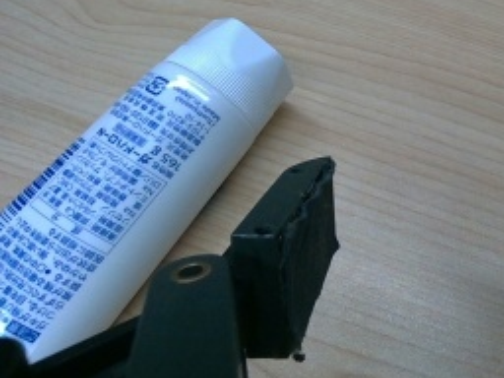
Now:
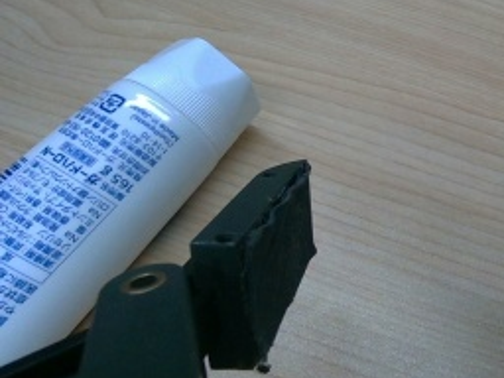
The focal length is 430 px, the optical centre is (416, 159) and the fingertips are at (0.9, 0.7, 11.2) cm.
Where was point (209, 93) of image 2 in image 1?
[246, 73]
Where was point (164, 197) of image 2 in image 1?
[208, 174]
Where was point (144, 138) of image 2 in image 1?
[188, 119]
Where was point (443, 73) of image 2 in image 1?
[472, 46]
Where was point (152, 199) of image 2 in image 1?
[198, 177]
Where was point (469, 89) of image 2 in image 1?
[497, 62]
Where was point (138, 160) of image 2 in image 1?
[184, 140]
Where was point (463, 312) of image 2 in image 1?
[491, 282]
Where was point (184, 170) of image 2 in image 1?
[225, 148]
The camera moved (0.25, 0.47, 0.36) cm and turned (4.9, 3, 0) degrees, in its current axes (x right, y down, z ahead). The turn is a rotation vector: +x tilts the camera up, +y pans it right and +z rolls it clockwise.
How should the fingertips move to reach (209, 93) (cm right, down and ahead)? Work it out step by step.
In image 1: (246, 73)
Lens distortion: small
Without the rotation = (246, 73) rotated by (-4.9, -3, 0) degrees = (222, 109)
Disparity in y = 109 - 93 = 16 px
Pixels from centre = 109 - 159 = -50 px
Depth = (focal length * move down - pixels from centre * move ahead) / disparity = (430 * 0.47 - (-50) * 0.36) / 16 = (202.1 - (-18)) / 16 = 220.1 / 16 = 13.8 cm
Right of the camera = (x - centre x) * depth / focal length = (209 - 416) * 13.8 / 430 = -6.6 cm
Down from the camera = (y - centre y) * depth / focal length = (93 - 159) * 13.8 / 430 = -2.1 cm
Offset = (right, down, depth) - fingertips = (-6.6, -2.1, 13.8) - (0.9, 0.7, 11.2) = (-7.5, -2.8, 2.6) cm
Between the fingers? no
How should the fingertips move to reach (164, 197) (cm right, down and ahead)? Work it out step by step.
In image 1: (208, 174)
Lens distortion: small
Without the rotation = (208, 174) rotated by (-4.9, -3, 0) degrees = (178, 212)
Disparity in y = 212 - 197 = 15 px
Pixels from centre = 212 - 159 = 53 px
Depth = (focal length * move down - pixels from centre * move ahead) / disparity = (430 * 0.47 - 53 * 0.36) / 15 = (202.1 - 19.08) / 15 = 183.02 / 15 = 12.2 cm
Right of the camera = (x - centre x) * depth / focal length = (164 - 416) * 12.2 / 430 = -7.1 cm
Down from the camera = (y - centre y) * depth / focal length = (197 - 159) * 12.2 / 430 = 1.1 cm
Offset = (right, down, depth) - fingertips = (-7.1, 1.1, 12.2) - (0.9, 0.7, 11.2) = (-8.0, 0.4, 1.0) cm
Between the fingers? no
